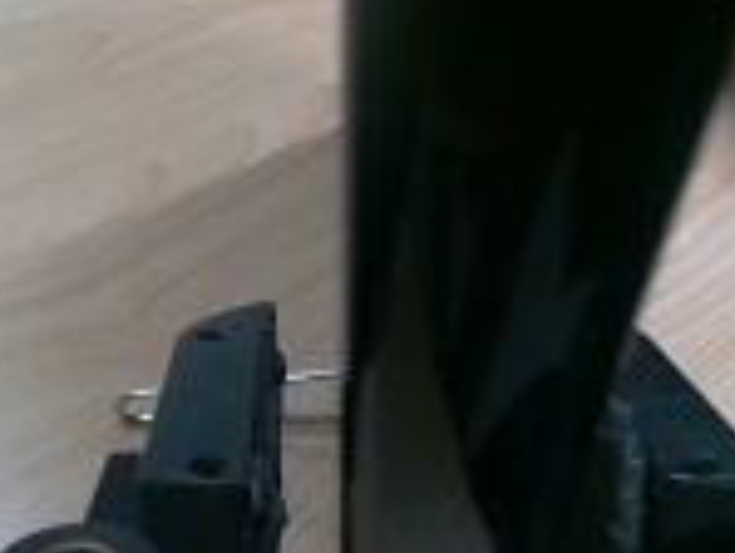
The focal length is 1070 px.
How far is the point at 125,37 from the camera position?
0.41 meters

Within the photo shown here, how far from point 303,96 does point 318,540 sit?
18.6 centimetres

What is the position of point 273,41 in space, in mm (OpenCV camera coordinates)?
(-38, -92, 433)

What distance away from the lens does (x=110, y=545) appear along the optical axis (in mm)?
75

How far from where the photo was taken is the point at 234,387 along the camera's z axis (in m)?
0.09

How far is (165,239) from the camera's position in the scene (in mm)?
353

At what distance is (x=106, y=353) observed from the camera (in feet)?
1.04

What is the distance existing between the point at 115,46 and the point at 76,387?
5.90 inches

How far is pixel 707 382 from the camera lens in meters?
0.40

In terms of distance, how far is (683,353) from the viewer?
1.319 feet

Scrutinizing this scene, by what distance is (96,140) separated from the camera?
36.9cm

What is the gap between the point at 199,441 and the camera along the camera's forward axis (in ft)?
0.28

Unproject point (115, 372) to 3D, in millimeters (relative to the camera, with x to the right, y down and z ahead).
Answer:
(-75, 29, 315)

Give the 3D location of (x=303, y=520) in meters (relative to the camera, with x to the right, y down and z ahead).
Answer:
(-0.019, 0.071, 0.305)
